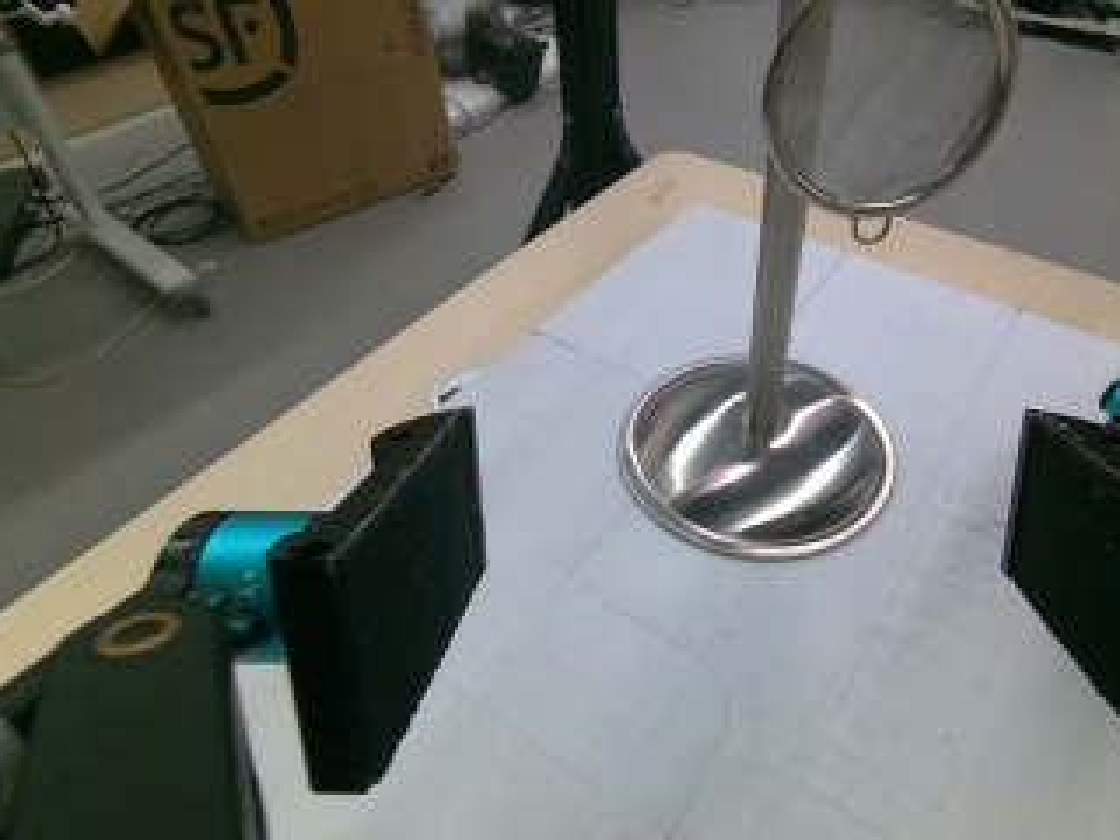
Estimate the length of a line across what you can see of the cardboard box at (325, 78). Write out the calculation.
True size ≈ 52.7 cm
Edges: (186, 125), (431, 43)
Apparent size = √((431 - 186)² + (125 - 43)²) = 258 px
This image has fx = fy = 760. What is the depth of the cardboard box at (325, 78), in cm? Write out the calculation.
Distance = focal length × true size / apparent size = 760 × 52.7 / 258 = 155.2 cm
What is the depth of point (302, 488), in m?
0.393
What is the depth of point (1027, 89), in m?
2.327
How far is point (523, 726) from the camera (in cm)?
30.5
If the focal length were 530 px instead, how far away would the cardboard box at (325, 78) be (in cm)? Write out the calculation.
Distance = focal length × true size / apparent size = 530 × 52.7 / 258 = 108.3 cm
